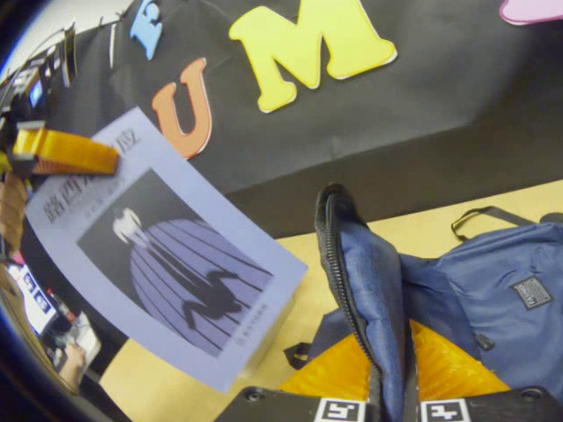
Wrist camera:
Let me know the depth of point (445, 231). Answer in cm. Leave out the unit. 44.8
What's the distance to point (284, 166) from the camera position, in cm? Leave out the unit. 67.4
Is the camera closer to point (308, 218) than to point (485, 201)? No
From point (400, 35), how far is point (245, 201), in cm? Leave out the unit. 60.7
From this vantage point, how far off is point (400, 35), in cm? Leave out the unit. 38.7
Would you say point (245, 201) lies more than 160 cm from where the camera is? No
